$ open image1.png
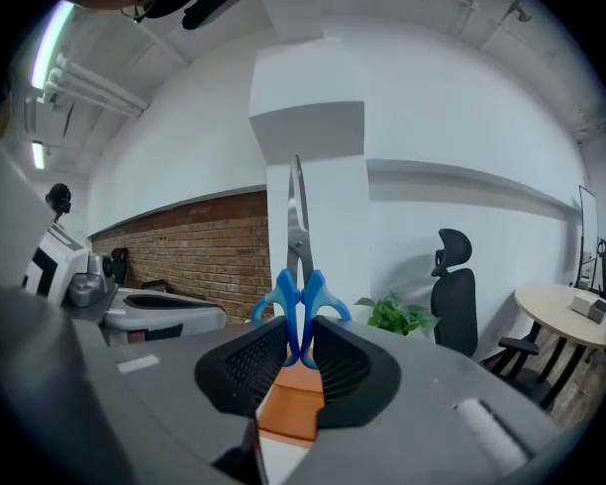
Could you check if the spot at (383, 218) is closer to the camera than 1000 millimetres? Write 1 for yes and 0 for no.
1

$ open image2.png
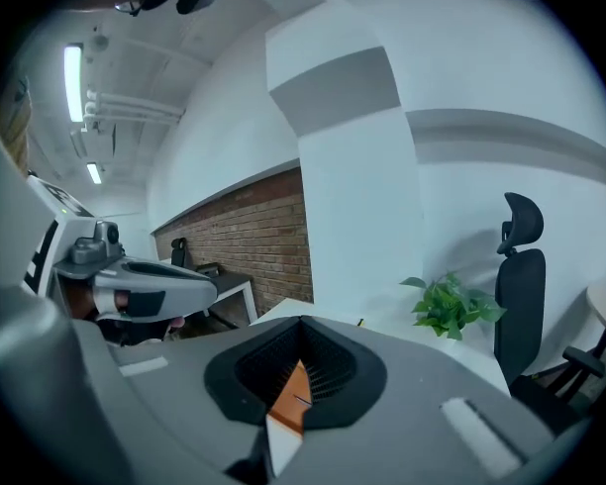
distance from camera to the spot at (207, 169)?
1020 millimetres

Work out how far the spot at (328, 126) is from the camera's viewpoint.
475 millimetres

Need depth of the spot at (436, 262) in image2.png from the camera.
514 millimetres

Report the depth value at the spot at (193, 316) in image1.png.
97 millimetres

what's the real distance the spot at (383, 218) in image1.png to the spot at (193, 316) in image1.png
796 millimetres

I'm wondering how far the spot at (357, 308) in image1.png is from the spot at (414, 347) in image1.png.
582 millimetres

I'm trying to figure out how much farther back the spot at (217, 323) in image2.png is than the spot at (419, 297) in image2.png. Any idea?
1311 millimetres

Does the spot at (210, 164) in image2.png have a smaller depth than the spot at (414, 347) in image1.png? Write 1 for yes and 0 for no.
0

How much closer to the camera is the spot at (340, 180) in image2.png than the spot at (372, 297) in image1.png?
232 millimetres

